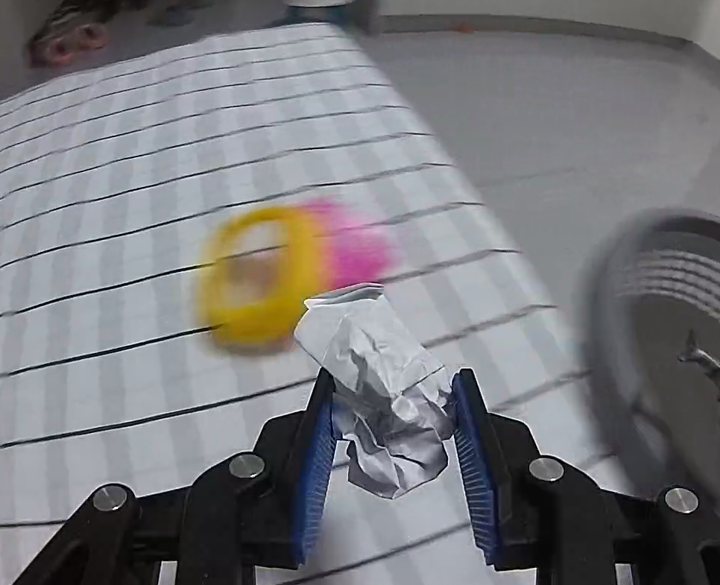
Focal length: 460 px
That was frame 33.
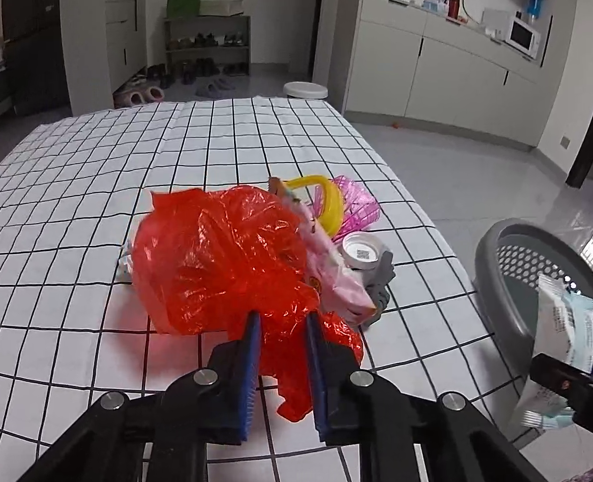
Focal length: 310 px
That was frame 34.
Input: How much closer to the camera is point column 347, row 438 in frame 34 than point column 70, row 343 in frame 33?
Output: 17 cm.
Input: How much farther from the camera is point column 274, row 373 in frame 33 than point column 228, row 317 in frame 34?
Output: 10 cm.
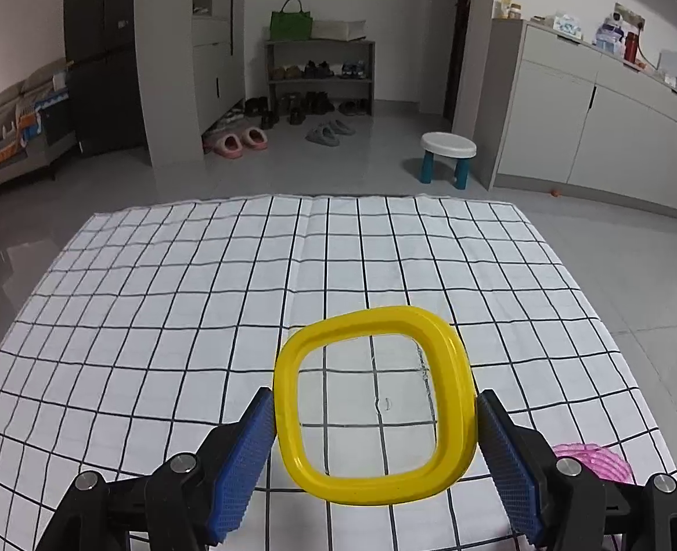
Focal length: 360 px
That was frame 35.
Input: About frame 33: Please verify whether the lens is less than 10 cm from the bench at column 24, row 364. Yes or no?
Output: No.
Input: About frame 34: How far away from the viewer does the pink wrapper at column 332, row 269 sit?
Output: ~21 cm.
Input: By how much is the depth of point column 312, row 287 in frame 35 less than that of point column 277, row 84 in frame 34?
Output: 197 cm.
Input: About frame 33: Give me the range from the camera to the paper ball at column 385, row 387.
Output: ~11 cm.
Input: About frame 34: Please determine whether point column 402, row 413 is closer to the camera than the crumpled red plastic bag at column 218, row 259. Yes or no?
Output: Yes.
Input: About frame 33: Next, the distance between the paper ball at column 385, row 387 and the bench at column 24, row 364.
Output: ~24 cm.
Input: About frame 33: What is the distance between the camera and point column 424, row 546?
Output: ~18 cm.
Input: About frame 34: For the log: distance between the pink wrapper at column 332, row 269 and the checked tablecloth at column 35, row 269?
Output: ~28 cm.
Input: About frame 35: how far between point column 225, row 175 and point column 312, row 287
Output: ~152 cm.
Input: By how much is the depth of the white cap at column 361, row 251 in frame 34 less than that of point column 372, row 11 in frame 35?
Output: 190 cm.
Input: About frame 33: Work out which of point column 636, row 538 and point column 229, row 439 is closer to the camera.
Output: Point column 636, row 538.
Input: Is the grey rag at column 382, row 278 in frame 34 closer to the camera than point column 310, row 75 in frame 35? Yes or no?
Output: Yes.
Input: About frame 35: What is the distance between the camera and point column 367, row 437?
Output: ~22 cm.
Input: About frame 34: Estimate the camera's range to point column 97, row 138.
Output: ~42 cm.
